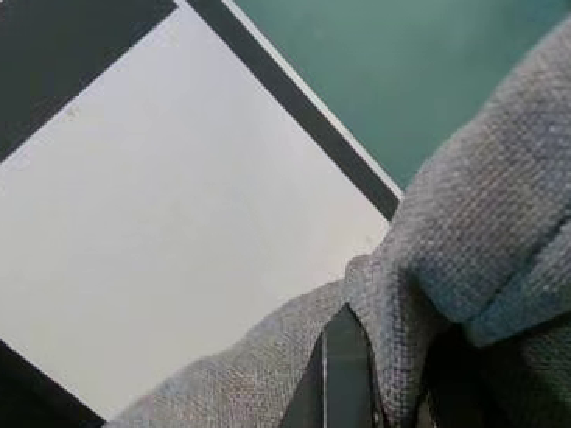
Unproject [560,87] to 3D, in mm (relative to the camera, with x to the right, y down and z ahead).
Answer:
(29, -13, 64)

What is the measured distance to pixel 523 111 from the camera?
67 millimetres

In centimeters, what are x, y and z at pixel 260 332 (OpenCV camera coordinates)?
(-0.5, 2.4, 12.8)

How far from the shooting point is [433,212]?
0.243 ft

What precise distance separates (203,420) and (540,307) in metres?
0.07

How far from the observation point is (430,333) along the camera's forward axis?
0.261ft

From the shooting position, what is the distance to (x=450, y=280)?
75 millimetres

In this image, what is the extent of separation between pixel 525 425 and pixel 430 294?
28 mm

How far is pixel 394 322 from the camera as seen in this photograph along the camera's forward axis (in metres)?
0.08

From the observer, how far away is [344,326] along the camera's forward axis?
0.09m

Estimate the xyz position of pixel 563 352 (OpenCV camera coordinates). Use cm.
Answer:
(3.6, 1.8, 7.8)

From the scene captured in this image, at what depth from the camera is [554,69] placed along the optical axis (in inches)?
2.57

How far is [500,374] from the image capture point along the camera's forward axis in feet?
0.29

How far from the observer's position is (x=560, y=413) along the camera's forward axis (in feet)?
0.27

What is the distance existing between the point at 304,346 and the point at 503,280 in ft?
0.17

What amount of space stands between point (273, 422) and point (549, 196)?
2.48 inches
